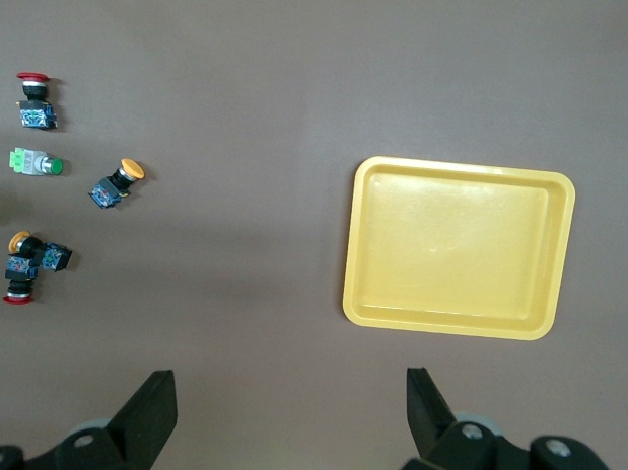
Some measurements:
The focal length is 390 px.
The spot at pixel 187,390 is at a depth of 66.7 centimetres.
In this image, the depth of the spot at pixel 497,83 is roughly 59.1 centimetres.
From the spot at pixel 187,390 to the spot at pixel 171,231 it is 27.3 centimetres.
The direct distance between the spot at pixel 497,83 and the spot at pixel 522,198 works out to 18.1 centimetres.
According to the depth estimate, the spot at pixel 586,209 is 61.1 centimetres from the camera.
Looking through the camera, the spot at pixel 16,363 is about 66.8 centimetres away.
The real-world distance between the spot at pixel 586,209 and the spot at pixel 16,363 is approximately 97.5 centimetres.
